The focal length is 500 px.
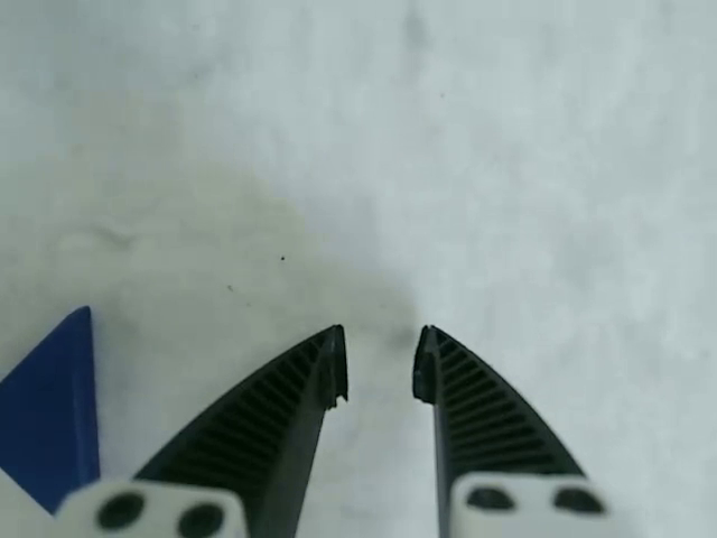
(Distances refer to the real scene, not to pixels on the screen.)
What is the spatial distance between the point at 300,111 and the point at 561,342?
0.087m

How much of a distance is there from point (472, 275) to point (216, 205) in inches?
2.60

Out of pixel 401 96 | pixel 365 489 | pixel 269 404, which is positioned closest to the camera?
pixel 269 404

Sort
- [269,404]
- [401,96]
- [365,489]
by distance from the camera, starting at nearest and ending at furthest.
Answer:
[269,404] → [401,96] → [365,489]

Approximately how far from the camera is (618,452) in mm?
136

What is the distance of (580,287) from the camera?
127 millimetres

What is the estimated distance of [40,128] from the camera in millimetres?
123

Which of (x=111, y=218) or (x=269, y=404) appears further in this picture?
(x=111, y=218)

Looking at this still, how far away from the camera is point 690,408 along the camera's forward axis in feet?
0.435

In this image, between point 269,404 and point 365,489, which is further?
point 365,489

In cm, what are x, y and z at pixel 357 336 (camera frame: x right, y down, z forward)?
(-0.3, 1.8, 13.1)

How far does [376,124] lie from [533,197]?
0.136ft

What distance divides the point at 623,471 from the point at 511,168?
8.7 centimetres

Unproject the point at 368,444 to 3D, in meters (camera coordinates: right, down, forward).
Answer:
(-0.001, 0.048, 0.138)

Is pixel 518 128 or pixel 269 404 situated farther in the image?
pixel 518 128

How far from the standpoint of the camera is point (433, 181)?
122mm

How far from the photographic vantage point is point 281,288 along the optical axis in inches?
5.08

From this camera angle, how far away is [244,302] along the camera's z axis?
0.130 m

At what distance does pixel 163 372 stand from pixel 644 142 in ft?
0.438

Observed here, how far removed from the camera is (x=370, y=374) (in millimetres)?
133

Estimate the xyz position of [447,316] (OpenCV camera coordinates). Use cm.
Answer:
(2.0, 1.2, 12.9)

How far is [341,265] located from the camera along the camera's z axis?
127mm

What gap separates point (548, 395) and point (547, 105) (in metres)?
0.073
